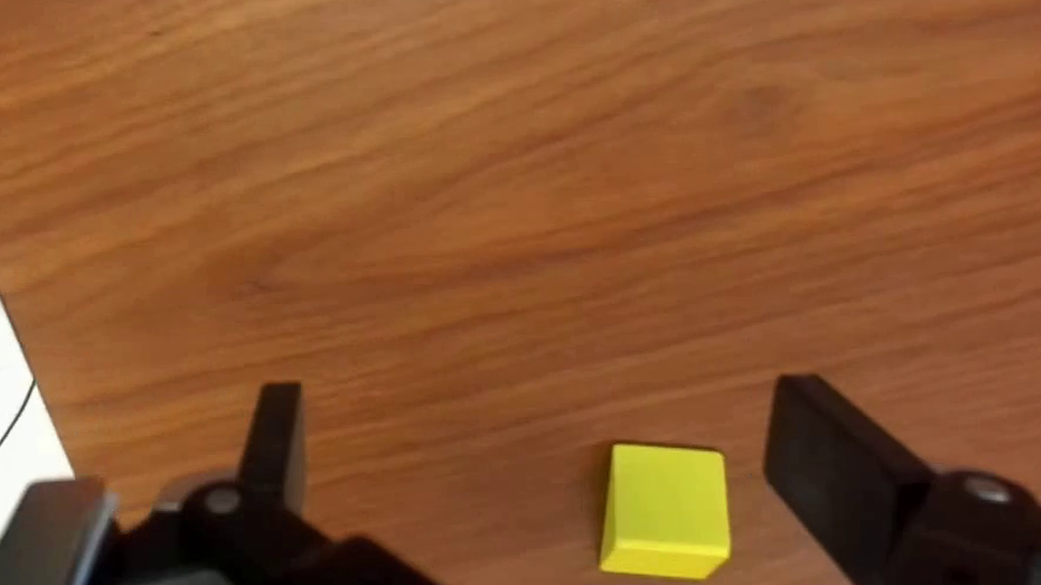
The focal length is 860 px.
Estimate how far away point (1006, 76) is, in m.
0.211
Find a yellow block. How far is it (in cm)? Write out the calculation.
Position in the image: (669, 503)
Endpoints: (663, 577), (675, 446)
Apparent size = sqrt((675 - 663)^2 + (577 - 446)^2) = 132 px
Physical size ≈ 4.0 cm
Depth = focal length * physical size / apparent size = 860 * 4.0 / 132 = 26.1 cm
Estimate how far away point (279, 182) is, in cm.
23.9
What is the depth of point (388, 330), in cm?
24.8
